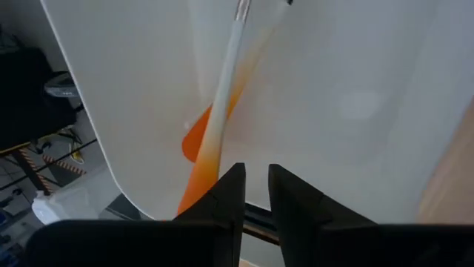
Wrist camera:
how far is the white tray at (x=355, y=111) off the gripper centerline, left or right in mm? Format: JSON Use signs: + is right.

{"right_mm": 55}

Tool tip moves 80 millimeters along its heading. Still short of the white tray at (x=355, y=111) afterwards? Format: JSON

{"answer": false}

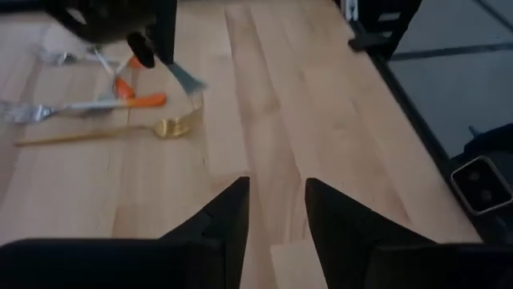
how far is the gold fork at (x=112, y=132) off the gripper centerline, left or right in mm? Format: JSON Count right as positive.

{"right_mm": -179}

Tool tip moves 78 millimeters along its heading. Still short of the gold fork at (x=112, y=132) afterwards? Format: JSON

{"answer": true}

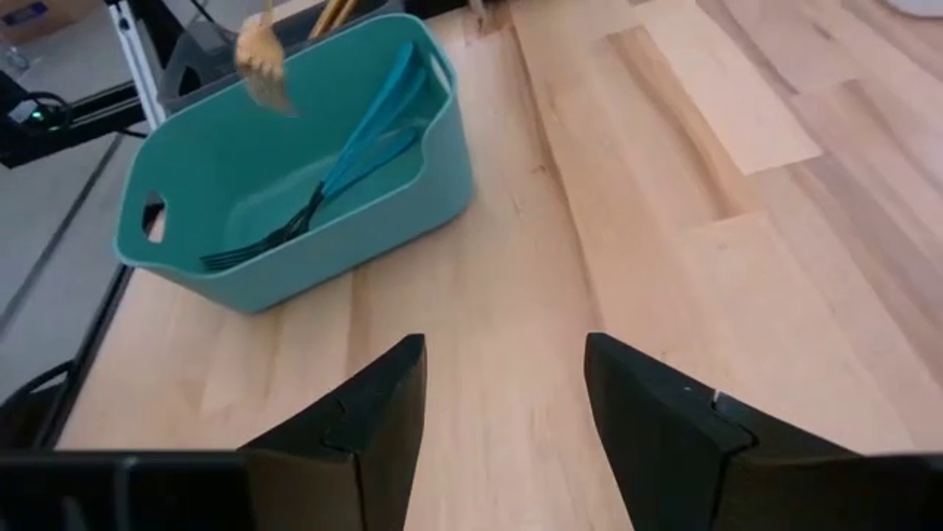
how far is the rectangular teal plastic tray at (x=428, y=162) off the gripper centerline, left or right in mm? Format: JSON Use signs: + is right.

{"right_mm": -31}

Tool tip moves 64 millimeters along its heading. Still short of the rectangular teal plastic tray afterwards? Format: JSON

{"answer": true}

